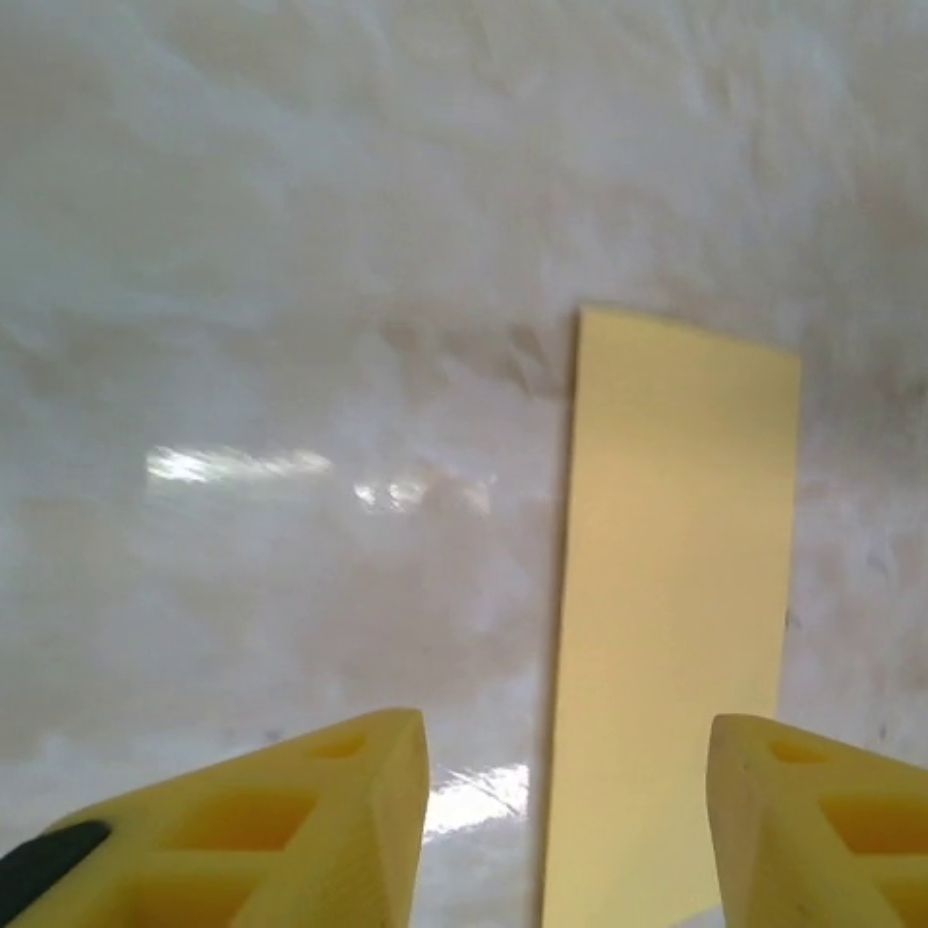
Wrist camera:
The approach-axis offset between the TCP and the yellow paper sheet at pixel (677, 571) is 0.137 metres.
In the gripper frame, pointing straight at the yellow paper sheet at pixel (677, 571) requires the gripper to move down.
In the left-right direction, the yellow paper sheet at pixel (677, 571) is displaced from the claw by 0.035 metres right.
